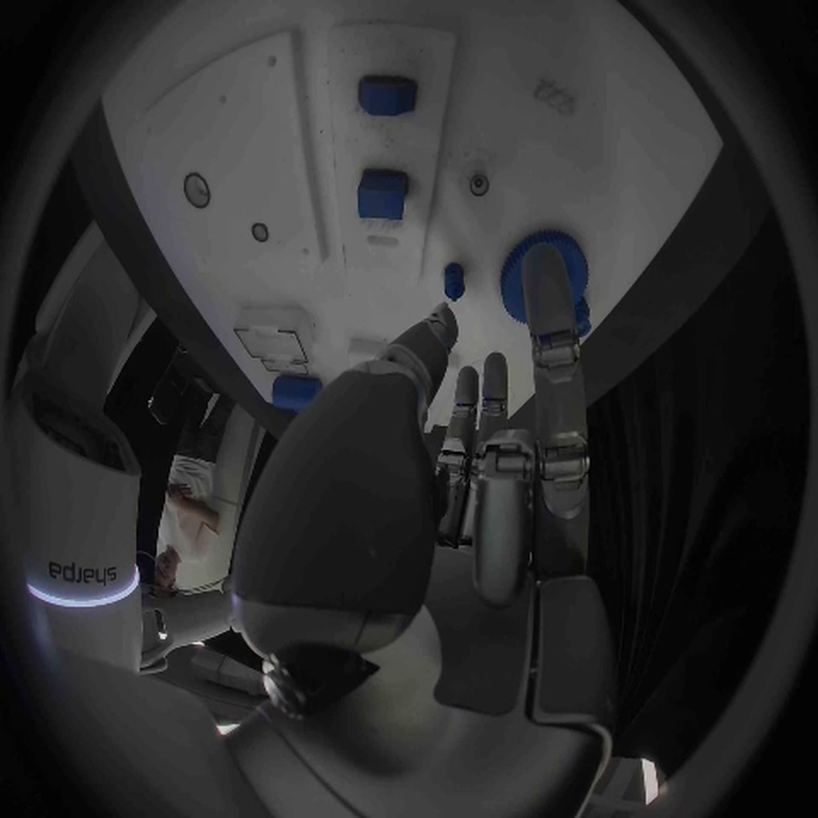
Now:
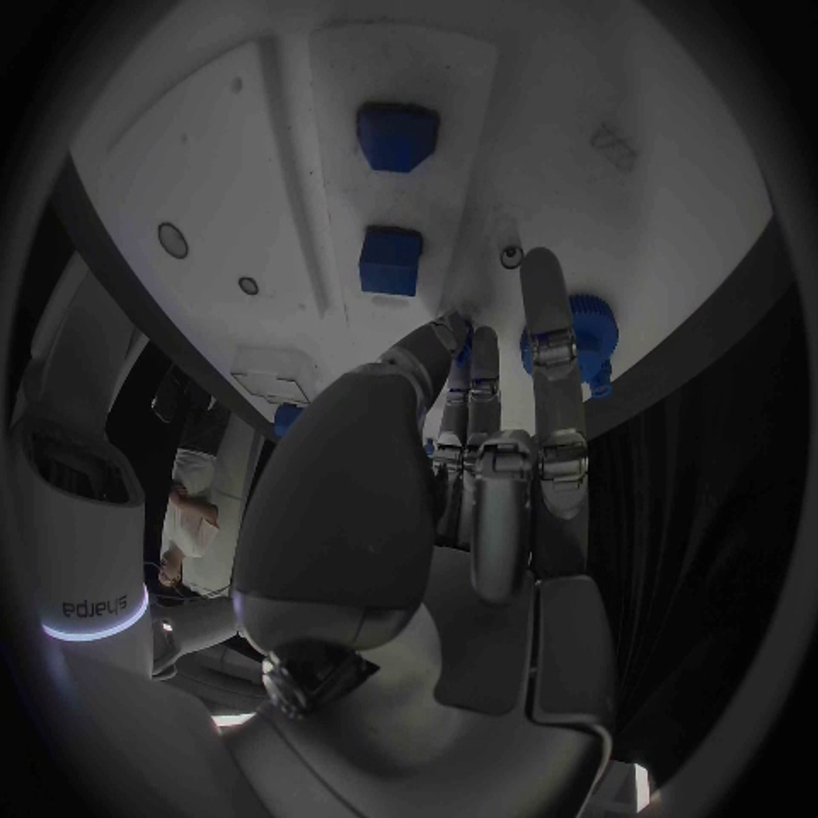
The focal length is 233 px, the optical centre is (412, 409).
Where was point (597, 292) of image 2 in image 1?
[564, 228]
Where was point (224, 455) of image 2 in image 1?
[221, 463]
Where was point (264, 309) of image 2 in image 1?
[272, 257]
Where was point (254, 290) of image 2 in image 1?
[265, 237]
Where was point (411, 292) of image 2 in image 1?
[399, 215]
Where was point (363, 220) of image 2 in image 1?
[361, 165]
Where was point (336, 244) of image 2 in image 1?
[339, 187]
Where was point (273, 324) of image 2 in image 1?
[278, 278]
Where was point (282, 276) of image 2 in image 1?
[290, 221]
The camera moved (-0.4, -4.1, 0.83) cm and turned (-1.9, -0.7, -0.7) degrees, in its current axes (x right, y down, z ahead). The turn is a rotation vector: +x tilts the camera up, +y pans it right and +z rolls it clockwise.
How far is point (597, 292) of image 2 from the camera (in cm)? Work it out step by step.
Match in image 1: (564, 228)
Lens distortion: too large to triangulate
Estimated depth ≈ 9.4 cm
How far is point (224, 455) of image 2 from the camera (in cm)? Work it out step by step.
Match in image 1: (221, 463)
Lens distortion: too large to triangulate
Estimated depth ≈ 153.2 cm
